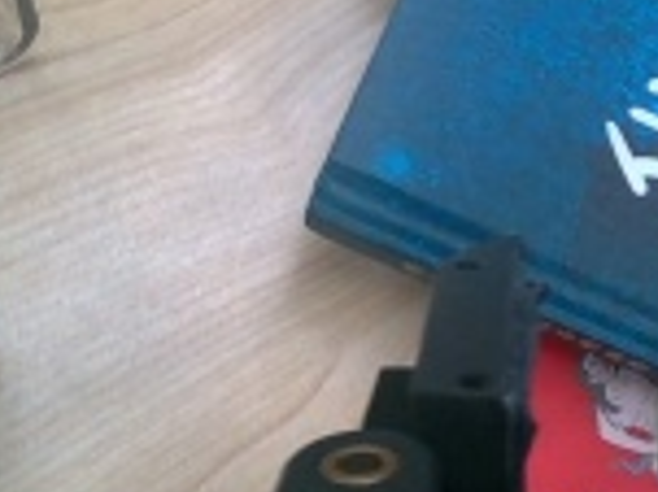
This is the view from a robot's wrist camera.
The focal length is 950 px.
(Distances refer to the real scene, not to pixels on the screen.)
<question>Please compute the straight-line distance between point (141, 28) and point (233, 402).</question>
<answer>7.5 cm</answer>
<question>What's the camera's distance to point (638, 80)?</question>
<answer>17.3 cm</answer>
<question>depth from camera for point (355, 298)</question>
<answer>18.4 cm</answer>
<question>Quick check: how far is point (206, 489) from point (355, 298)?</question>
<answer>4.4 cm</answer>
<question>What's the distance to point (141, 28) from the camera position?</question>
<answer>19.5 cm</answer>
